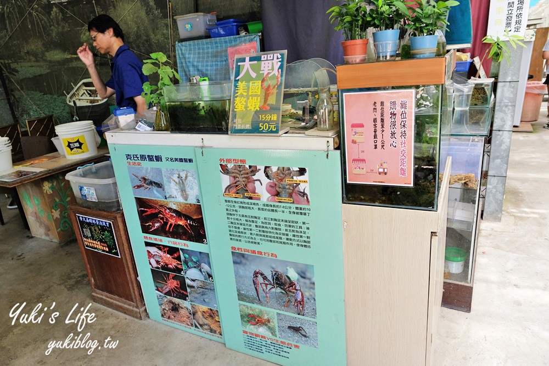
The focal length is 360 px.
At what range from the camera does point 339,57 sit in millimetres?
2600

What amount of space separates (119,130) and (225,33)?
1.82 m

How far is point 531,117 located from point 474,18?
5.09 m

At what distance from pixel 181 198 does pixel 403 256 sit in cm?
109

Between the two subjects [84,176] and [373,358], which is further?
[84,176]

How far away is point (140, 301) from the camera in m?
2.28

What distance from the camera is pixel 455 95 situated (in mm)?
2123

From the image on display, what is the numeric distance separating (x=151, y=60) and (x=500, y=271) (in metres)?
2.58

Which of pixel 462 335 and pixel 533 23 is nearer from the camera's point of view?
pixel 462 335

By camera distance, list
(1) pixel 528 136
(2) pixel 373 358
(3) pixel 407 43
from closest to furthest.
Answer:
(3) pixel 407 43
(2) pixel 373 358
(1) pixel 528 136

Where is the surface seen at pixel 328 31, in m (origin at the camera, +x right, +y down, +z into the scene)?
(0.38, -1.07, 2.53)

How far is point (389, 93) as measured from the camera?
4.05ft

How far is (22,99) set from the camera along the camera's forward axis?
224 inches

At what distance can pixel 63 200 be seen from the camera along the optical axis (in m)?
3.45

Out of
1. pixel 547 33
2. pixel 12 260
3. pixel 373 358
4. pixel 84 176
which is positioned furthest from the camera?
pixel 547 33

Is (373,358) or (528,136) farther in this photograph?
(528,136)

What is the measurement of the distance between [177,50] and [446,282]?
3129 mm

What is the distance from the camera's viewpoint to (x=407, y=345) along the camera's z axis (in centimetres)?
152

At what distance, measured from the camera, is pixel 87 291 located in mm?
2623

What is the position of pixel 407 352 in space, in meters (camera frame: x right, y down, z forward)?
(0.57, 0.72, 1.53)

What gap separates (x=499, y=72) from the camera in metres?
2.85

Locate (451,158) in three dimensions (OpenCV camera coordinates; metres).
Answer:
(1.01, -0.14, 2.05)

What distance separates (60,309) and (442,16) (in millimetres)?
2771
